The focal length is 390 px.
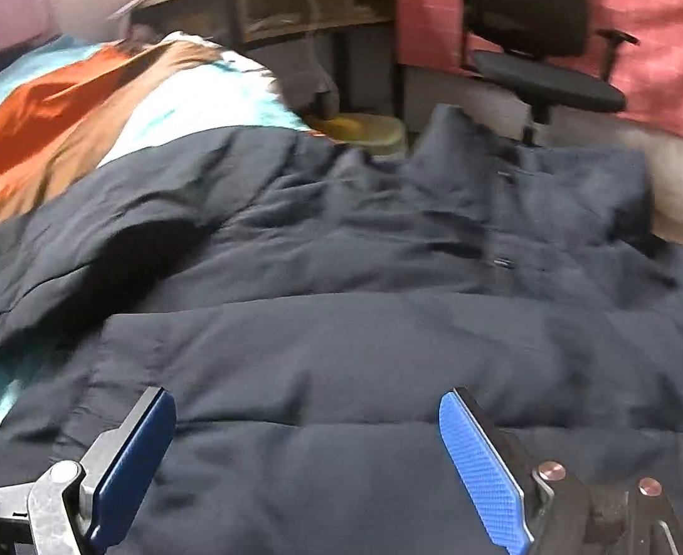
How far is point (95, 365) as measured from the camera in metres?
0.18

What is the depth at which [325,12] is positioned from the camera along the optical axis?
0.93 m

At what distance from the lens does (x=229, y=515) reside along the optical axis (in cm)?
12.5

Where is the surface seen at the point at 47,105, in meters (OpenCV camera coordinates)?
(-0.446, -0.275, 0.424)

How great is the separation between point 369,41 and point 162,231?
1.71 m

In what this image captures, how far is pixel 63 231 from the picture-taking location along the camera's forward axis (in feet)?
0.76

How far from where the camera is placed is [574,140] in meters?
1.38

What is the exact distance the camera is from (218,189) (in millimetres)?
277

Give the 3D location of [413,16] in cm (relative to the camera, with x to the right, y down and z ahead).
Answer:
(31.6, -105.9, 129.1)

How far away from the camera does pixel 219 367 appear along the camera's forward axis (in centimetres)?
18.0

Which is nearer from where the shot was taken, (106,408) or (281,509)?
(281,509)

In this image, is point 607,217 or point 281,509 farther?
point 607,217

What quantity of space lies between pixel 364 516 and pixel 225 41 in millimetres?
833

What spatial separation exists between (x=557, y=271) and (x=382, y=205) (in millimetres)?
145

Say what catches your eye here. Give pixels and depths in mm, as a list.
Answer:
- cluttered desk [270,4]: 729 mm
- large dark navy puffer jacket [377,342]: 176 mm
- black office chair [534,35]: 1059 mm

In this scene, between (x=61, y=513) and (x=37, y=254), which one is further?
(x=37, y=254)

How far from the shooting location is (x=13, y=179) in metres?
0.36

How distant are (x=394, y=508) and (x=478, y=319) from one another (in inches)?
3.71
